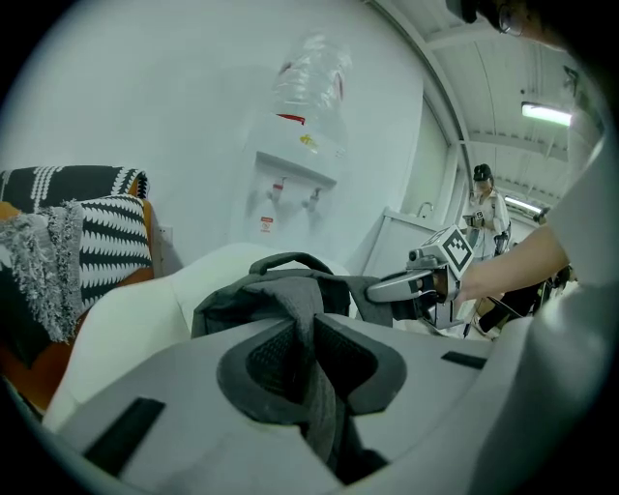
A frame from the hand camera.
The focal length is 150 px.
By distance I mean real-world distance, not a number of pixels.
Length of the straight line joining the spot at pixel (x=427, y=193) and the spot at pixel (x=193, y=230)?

Around 253.1 centimetres.

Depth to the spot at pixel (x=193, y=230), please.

It's 56.8 centimetres away.

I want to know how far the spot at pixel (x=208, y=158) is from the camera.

It's roughly 49.1 centimetres from the lens.

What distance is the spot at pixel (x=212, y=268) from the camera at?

About 24.0 centimetres from the camera.

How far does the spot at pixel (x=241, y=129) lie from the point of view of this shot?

The depth is 50.1 centimetres.

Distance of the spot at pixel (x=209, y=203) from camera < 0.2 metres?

no

